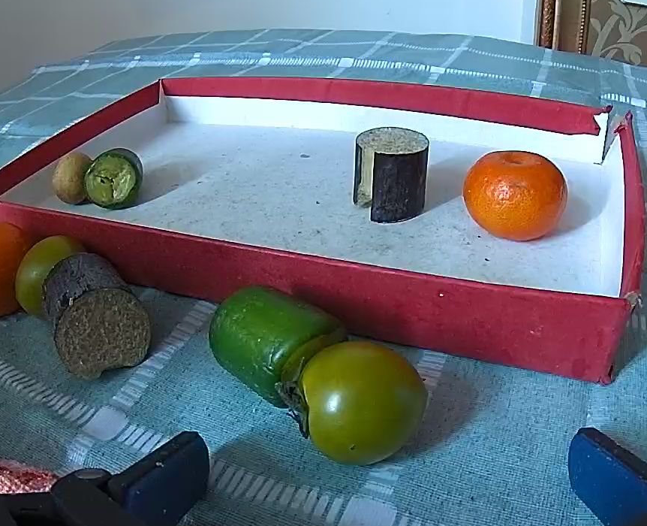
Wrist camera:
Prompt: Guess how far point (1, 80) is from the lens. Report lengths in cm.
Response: It's 100.4 centimeters away.

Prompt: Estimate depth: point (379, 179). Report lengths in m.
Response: The depth is 0.246 meters.

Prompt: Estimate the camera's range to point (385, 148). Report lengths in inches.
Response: 9.6 inches.

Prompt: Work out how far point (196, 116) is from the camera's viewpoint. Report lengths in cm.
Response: Point (196, 116) sits about 39.1 centimeters away.

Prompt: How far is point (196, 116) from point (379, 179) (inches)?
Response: My estimate is 7.8 inches.

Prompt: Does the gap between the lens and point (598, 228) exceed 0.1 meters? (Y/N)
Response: Y

